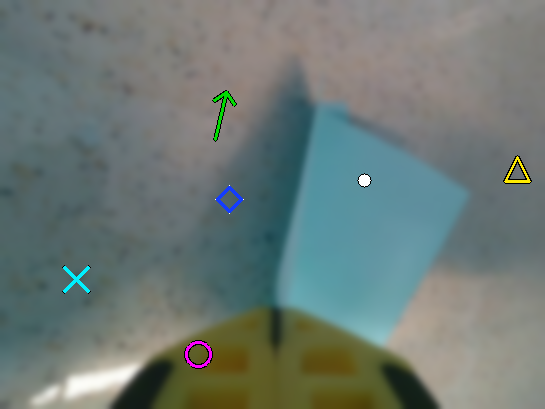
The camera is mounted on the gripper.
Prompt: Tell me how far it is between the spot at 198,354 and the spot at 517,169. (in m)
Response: 0.286

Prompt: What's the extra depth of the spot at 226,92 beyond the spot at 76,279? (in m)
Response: 0.023

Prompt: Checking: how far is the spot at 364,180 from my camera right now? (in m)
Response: 0.152

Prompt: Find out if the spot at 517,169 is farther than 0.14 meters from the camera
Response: yes

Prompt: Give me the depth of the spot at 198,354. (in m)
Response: 0.067

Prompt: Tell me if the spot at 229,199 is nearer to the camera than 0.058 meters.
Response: no

